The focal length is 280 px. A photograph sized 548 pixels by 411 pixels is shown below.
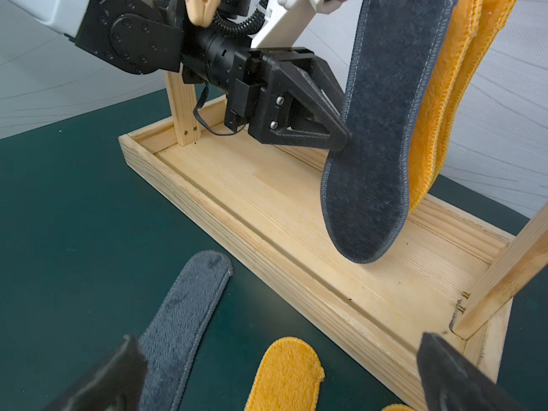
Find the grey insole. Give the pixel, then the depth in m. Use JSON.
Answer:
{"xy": [385, 119], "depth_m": 0.204}

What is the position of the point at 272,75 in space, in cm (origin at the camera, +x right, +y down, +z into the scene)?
(0.0, -9.8, 22.2)

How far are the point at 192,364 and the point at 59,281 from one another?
0.639 feet

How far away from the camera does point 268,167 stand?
0.53 metres

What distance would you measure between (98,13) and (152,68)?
0.169 ft

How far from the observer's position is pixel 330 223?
0.975ft

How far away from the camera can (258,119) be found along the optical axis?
242 millimetres

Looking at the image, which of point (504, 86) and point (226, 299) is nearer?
point (226, 299)

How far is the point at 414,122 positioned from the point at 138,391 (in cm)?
20.7

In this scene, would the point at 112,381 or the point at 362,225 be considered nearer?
the point at 112,381

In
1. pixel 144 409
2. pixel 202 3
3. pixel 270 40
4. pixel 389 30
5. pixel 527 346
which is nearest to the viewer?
pixel 389 30

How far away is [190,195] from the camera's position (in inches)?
15.70

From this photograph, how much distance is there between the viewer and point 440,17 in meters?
0.16

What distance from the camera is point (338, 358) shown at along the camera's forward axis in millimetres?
310

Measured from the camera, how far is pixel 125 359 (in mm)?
95

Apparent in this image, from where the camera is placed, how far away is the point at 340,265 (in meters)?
0.39

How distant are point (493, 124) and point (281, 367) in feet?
1.57

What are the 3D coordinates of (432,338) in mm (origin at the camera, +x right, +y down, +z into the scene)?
(51, 40, 92)
